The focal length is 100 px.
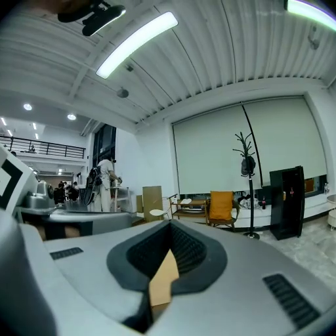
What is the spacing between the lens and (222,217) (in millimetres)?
1361

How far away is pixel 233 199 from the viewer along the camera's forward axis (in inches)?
57.96

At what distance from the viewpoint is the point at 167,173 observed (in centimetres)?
229.2

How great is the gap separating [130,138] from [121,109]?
1.087 m

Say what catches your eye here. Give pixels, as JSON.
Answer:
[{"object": "person", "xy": [104, 184]}]

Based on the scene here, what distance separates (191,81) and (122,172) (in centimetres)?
319.9

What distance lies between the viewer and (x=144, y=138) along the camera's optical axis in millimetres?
2772

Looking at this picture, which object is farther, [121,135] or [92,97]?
[121,135]

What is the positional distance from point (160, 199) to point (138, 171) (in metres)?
1.047

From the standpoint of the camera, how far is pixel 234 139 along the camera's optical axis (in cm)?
174.2

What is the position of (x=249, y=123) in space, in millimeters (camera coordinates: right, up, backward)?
(1645, 917, -1591)

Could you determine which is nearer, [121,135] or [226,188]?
[226,188]

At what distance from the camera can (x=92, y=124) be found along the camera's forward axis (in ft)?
17.041

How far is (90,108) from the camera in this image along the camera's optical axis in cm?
167.2

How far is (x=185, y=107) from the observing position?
6.699 feet

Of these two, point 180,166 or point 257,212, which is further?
point 180,166

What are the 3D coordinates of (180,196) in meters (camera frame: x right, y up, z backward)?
(0.310, -0.692, -2.329)

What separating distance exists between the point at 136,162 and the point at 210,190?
84.30 inches
